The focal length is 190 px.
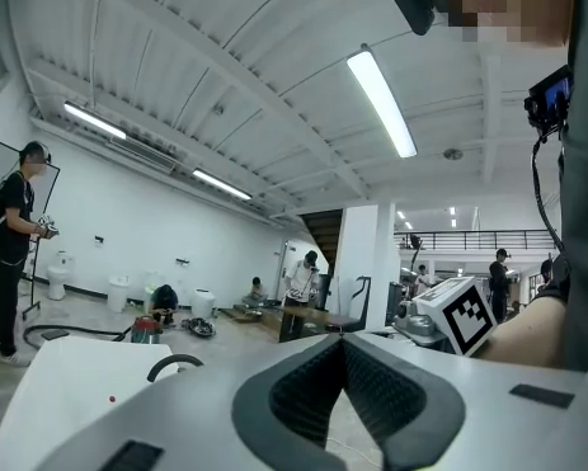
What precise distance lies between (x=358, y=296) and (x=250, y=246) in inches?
128.21

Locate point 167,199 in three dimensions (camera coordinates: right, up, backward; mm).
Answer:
(-2867, 791, -4100)

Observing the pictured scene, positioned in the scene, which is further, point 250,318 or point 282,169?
point 250,318

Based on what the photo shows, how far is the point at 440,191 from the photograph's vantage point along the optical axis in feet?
7.472

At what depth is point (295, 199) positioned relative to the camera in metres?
4.461

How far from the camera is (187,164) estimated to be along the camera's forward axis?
370.1cm

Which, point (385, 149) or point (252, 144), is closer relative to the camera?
point (385, 149)

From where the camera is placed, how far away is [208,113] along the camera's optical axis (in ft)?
7.679

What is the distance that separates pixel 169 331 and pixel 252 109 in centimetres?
335.2

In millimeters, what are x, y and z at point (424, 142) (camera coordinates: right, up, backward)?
(1503, 1152, -1817)

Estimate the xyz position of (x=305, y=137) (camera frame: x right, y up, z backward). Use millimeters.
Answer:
(100, 1166, -2166)

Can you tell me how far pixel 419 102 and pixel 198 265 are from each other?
5.073 meters

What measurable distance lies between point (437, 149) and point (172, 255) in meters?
5.259

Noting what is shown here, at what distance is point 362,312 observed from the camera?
3.071 metres

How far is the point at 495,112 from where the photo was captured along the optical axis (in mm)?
904

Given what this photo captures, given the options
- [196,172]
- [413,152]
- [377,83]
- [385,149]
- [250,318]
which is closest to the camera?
[377,83]

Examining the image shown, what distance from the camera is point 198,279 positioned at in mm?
4484

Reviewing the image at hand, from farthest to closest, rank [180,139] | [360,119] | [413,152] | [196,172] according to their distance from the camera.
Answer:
[196,172] → [180,139] → [360,119] → [413,152]

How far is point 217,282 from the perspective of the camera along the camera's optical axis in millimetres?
4779

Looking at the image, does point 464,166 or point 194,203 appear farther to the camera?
point 194,203

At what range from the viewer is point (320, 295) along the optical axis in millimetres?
4556

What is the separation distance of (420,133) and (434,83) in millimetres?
675

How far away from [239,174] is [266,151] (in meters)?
0.813
